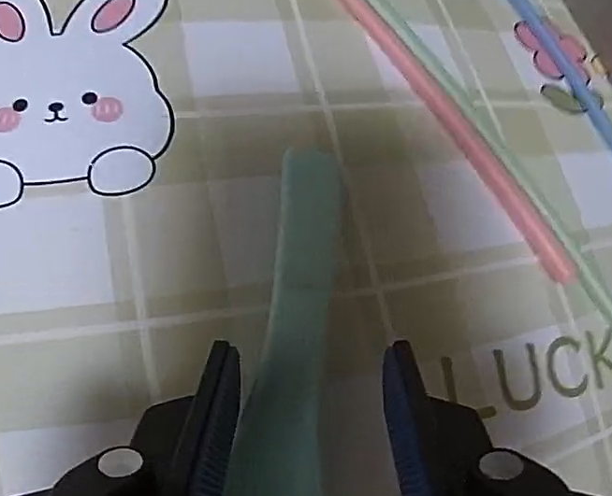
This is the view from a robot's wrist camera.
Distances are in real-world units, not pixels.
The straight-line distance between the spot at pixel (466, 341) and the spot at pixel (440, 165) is 5.9 cm.
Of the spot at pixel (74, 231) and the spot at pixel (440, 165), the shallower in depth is the spot at pixel (74, 231).
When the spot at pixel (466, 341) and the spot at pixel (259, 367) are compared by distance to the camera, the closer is the spot at pixel (259, 367).
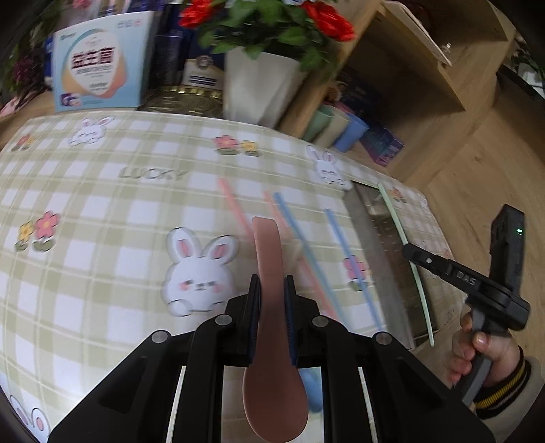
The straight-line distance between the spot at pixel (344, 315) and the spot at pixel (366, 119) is 70.5 cm.
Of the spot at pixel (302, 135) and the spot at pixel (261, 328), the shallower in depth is the spot at pixel (261, 328).
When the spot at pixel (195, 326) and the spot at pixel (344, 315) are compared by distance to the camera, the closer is the spot at pixel (195, 326).
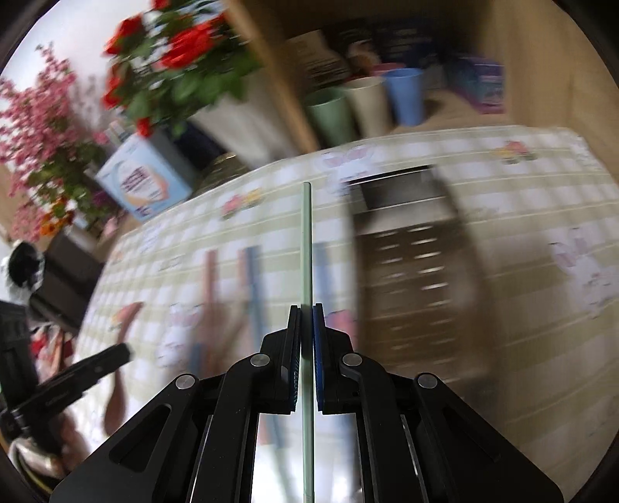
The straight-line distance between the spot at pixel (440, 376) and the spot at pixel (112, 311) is 56.6 cm.
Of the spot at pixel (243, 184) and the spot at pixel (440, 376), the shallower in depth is the spot at pixel (440, 376).
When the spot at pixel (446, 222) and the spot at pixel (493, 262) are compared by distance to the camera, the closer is the spot at pixel (493, 262).
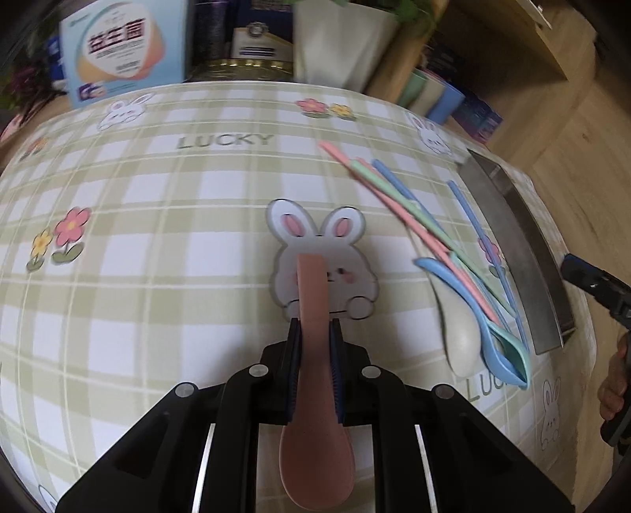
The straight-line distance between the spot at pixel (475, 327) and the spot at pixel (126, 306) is 23.3 cm.
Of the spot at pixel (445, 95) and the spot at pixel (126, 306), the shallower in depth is the spot at pixel (126, 306).
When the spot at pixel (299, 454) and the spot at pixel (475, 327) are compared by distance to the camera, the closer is the spot at pixel (299, 454).
